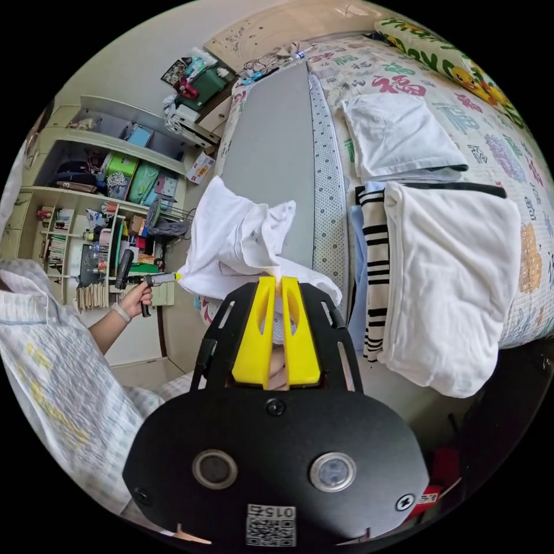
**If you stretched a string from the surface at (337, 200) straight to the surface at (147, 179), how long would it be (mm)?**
2578

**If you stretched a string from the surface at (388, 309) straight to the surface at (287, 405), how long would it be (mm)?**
312

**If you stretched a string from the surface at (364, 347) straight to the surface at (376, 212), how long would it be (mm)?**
308

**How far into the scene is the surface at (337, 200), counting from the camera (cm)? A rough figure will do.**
40

